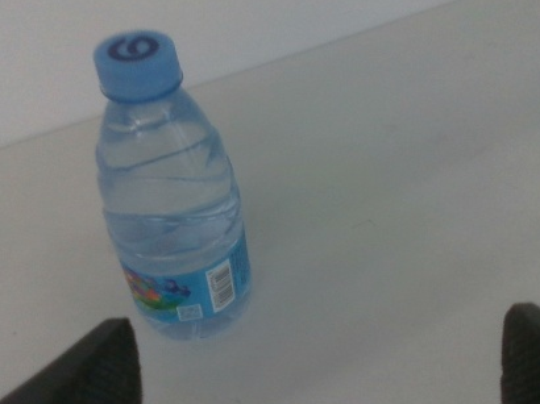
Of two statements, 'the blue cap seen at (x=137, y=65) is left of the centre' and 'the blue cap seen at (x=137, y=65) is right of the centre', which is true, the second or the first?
The first
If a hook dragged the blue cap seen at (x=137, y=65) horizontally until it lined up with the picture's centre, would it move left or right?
Right
